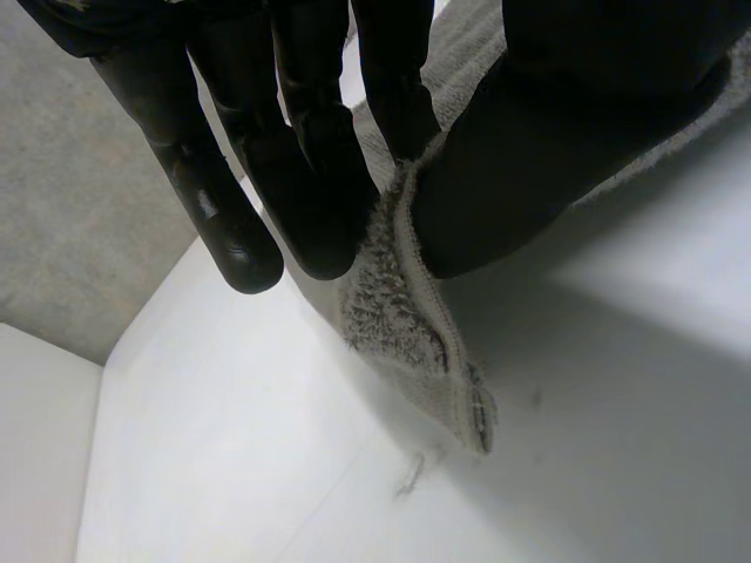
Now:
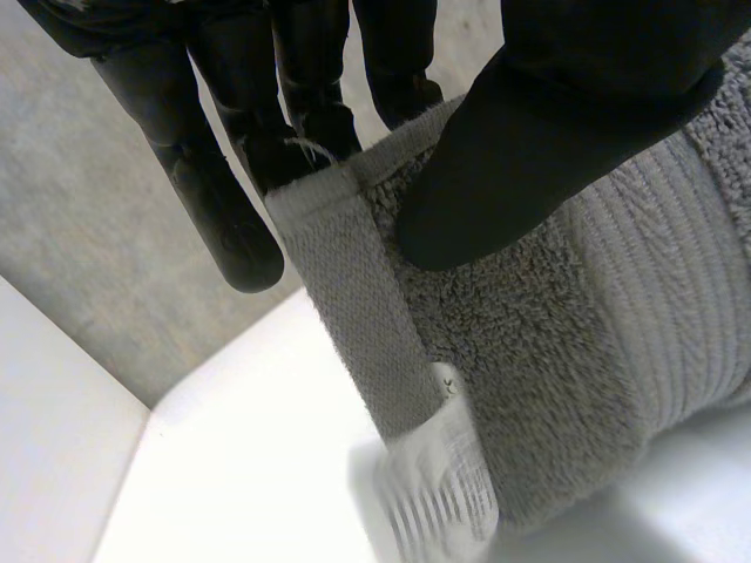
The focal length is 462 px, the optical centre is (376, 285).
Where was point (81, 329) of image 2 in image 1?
[3, 305]
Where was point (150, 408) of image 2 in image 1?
[102, 365]
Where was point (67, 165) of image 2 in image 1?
out of view
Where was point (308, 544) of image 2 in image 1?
[254, 396]
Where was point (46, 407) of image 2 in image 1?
out of view
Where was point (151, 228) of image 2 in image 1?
[40, 188]
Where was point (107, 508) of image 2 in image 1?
[85, 451]
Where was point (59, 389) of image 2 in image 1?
out of view
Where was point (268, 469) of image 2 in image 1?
[213, 362]
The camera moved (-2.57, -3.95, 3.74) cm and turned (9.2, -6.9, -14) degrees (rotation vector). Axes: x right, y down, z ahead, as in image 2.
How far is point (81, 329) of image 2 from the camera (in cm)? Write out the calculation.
Same point in image 1: (3, 305)
Lens distortion: small
With the camera's turn undone = (3, 305) rotated by (-9.2, 6.9, 14) degrees = (82, 297)
Parallax in y = 297 - 329 = -32 px
Pixels from centre = 297 - 285 = 12 px
Depth = (focal length · move down - pixels from centre · move ahead) / parallax = (462 · (-3.95) - 12 · 3.74) / (-32) = (-1824.9 - 44.88) / (-32) = -1869.78 / (-32) = 58.4 cm
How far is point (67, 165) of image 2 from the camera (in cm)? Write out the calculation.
Same point in image 1: out of view, so can't triangulate
Depth ≈ 54.2 cm
